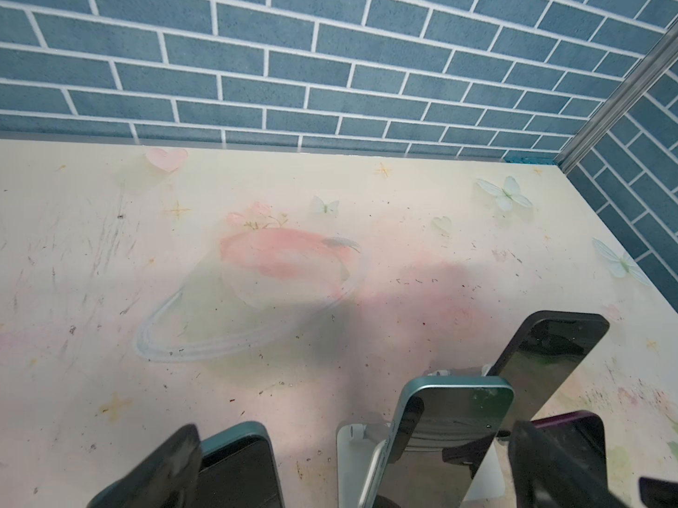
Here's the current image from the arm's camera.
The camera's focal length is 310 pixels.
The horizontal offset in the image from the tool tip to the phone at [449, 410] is 5.7 centimeters to the right.
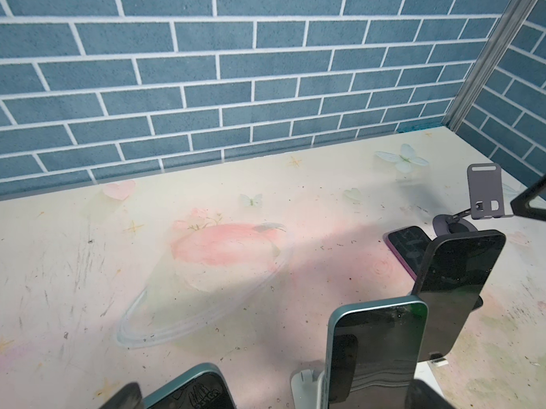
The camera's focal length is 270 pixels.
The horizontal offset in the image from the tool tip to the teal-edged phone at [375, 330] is 7.2 centimeters to the right.
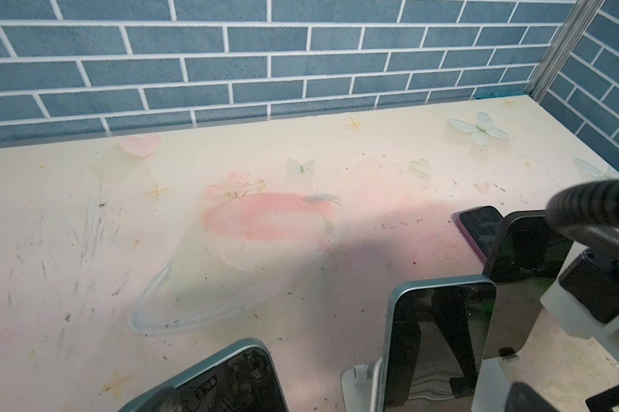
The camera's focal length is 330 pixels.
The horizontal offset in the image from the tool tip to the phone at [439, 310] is 6.2 centimeters to the right.
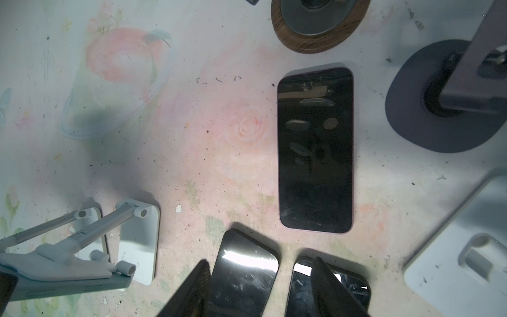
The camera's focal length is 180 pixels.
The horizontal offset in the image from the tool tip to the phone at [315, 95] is 5.8 centimeters to the right.
